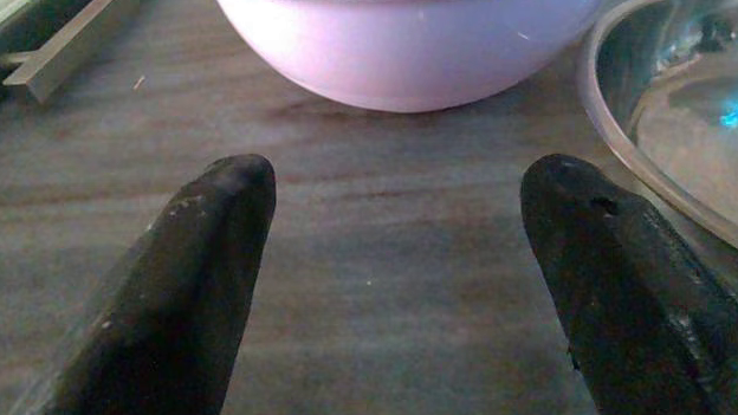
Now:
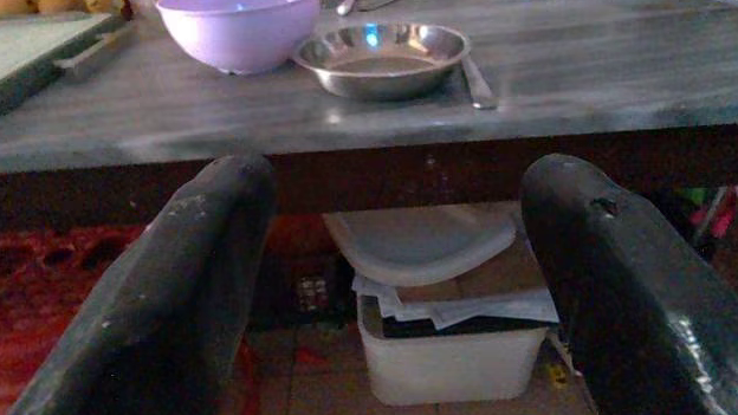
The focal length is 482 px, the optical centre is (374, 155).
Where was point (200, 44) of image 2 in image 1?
[311, 70]
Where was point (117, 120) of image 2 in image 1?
hidden
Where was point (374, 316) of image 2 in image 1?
hidden
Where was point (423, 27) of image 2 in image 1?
out of view
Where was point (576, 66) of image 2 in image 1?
out of view
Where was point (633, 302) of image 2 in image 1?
on the gripper
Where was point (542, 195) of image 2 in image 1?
on the gripper
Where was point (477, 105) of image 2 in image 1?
out of view
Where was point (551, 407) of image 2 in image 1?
out of view
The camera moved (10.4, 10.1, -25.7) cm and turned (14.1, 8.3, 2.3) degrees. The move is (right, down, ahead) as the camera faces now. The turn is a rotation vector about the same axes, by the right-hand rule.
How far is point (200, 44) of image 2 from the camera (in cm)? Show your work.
In image 1: (311, 70)
Lens distortion: small
Corrected for the turn = (311, 70) rotated by (-14.1, -8.3, -2.3) degrees = (238, 193)
Disparity in y = 193 - 44 = 149 px
Pixels from centre = 193 - 155 = 38 px
Depth = (focal length · move down - pixels from centre · move ahead) / disparity = (482 · 10.1 - 38 · (-25.7)) / 149 = (4868.2 - (-976.6)) / 149 = 5844.8 / 149 = 39.2 cm
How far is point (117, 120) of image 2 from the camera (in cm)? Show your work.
In image 1: hidden, so can't triangulate
Depth ≈ 36.1 cm
